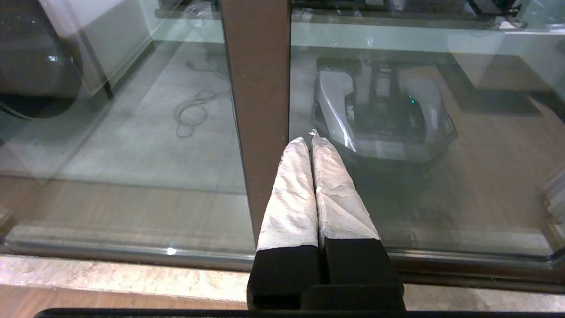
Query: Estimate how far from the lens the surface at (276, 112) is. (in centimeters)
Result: ~25.2 cm
